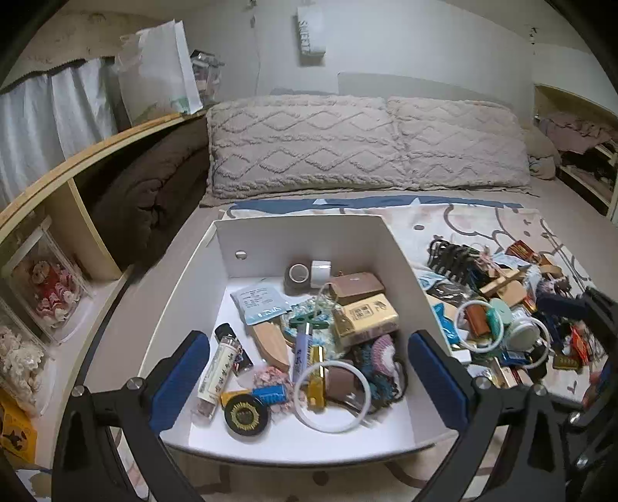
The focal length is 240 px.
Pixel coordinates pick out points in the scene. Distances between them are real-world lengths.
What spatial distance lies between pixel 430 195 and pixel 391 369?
0.593 metres

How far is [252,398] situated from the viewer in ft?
0.697

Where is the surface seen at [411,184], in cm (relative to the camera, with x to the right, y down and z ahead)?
(33.5, -25.8, 67.6)

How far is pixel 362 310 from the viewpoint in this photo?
0.285 m

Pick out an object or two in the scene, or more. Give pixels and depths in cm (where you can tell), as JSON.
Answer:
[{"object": "black round tin", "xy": [247, 417], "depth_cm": 20.0}, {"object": "white box", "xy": [301, 243], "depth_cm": 36.9}, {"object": "white paper bag", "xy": [155, 73]}, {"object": "wooden shelf", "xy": [58, 185]}, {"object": "brown blanket", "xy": [155, 193], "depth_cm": 42.4}, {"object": "white ring", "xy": [332, 398]}]

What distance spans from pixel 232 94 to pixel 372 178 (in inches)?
36.02

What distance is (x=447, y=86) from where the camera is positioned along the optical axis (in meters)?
0.848

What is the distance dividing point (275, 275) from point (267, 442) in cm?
26.9

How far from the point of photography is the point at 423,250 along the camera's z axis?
437 millimetres

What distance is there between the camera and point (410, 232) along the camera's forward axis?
0.483 metres

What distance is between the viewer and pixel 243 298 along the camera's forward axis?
346 mm

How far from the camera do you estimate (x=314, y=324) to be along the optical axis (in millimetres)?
306

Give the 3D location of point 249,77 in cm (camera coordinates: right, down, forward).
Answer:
(-29.2, -96.0, 90.6)

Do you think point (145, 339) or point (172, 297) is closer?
point (172, 297)

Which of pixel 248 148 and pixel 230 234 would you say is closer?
pixel 230 234

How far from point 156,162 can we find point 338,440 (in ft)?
2.080

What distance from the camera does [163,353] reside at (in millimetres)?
186

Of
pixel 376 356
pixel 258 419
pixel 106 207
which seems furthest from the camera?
pixel 106 207
